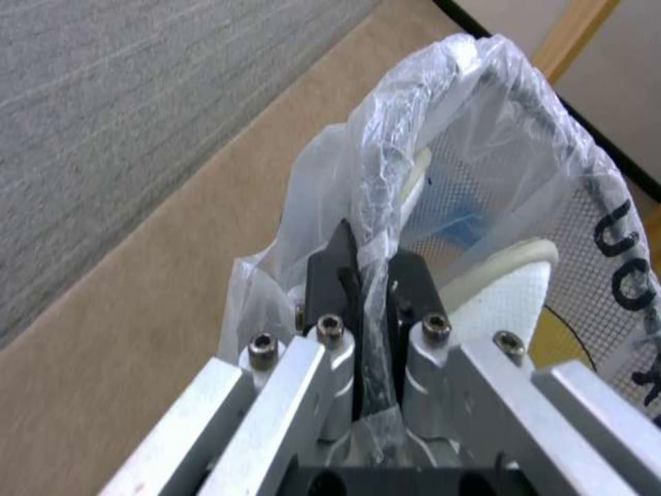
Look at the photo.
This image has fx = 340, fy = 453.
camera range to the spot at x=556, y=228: 19 cm
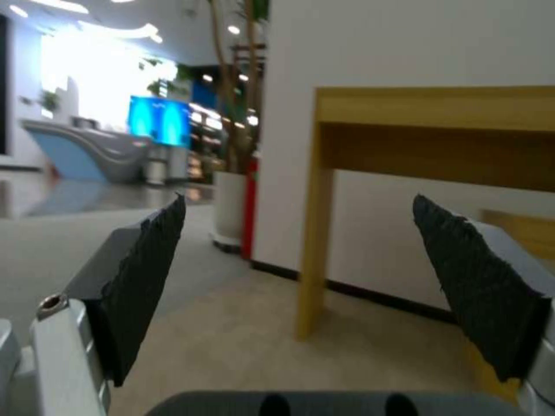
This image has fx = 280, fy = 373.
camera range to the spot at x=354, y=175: 159 cm
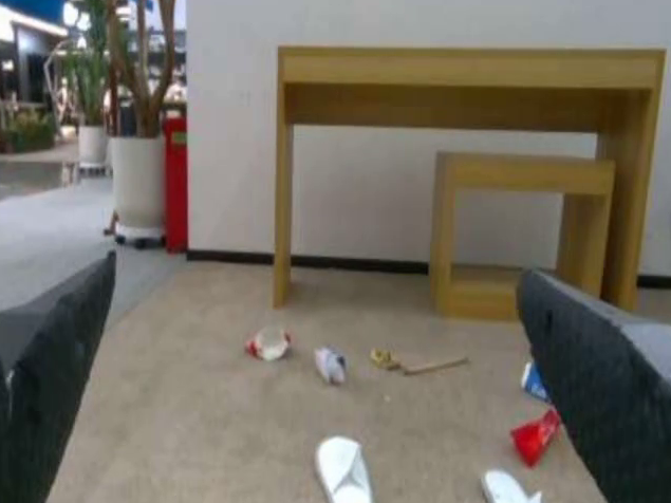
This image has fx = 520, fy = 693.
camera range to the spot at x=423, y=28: 240 cm
